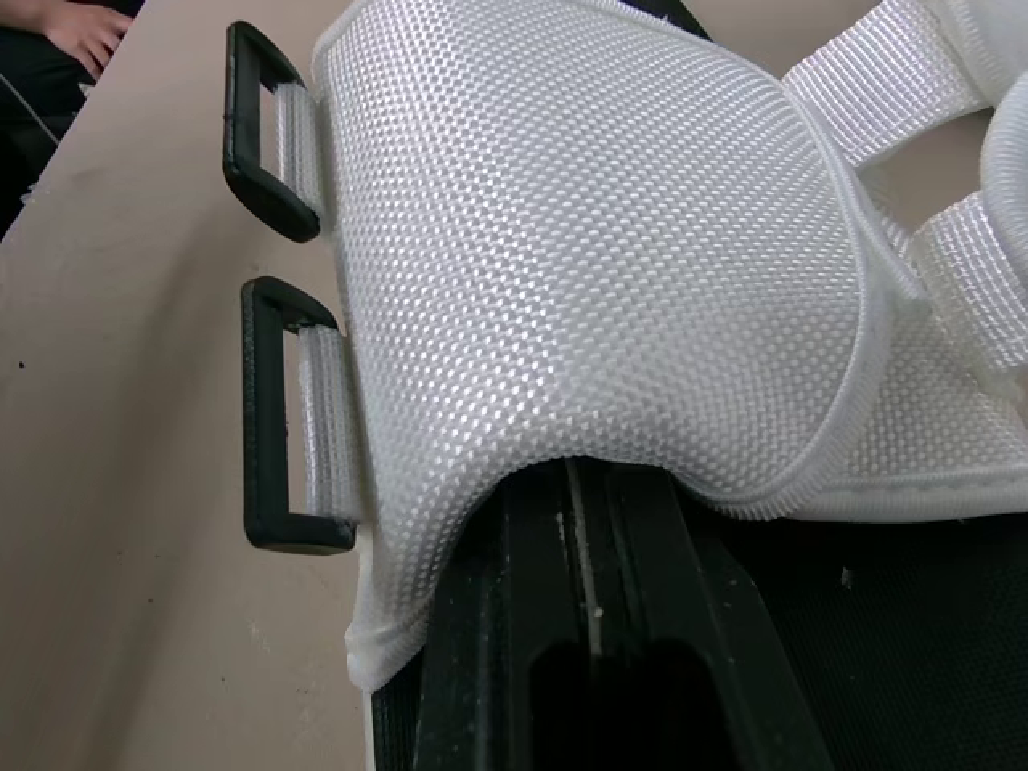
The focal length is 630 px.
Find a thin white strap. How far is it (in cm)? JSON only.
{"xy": [887, 81], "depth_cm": 12.2}
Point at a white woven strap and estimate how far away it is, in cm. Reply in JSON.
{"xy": [294, 103], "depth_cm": 11.1}
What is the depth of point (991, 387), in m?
0.098
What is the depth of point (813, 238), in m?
0.090
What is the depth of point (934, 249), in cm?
9.9
